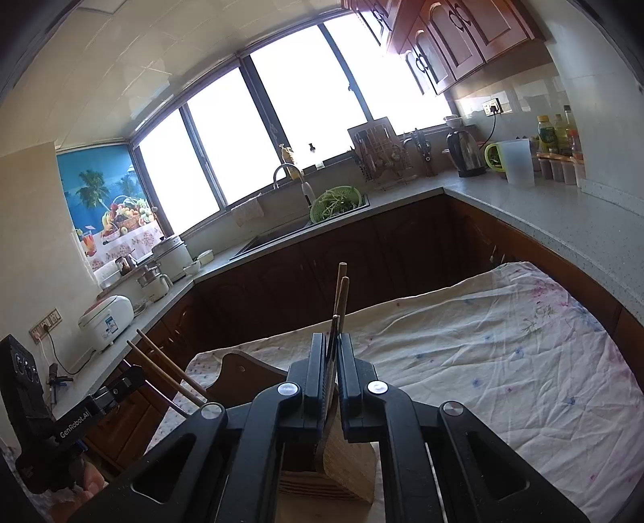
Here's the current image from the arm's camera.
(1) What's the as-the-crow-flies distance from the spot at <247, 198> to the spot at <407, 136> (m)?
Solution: 1.241
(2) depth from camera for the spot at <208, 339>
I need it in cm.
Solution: 129.9
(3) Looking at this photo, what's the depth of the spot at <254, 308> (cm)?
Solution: 135.3
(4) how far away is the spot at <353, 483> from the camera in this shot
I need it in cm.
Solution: 14.5
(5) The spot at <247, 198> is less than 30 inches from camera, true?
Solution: No
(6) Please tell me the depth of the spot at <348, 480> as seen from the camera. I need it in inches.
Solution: 5.5
